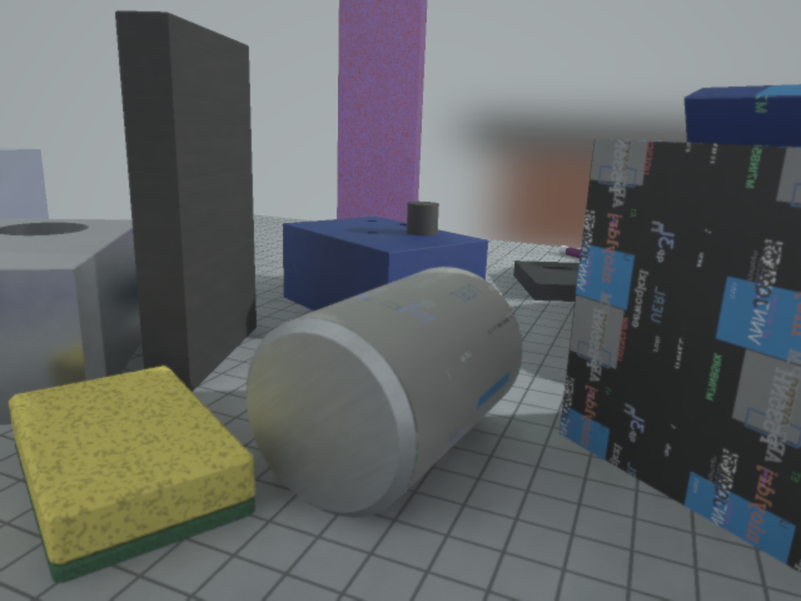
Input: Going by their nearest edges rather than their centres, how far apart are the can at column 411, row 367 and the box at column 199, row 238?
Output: 8.1 cm
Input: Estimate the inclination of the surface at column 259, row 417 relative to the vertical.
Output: 0 deg
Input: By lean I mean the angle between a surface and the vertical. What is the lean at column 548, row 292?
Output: 0 deg
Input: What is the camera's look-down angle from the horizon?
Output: 16 deg
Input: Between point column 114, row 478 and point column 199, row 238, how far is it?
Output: 14.9 cm
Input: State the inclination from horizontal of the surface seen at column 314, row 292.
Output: 90 deg
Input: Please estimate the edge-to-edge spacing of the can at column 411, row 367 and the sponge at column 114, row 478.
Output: 0.5 cm
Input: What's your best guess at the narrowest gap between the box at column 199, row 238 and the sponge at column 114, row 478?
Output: 2.0 cm
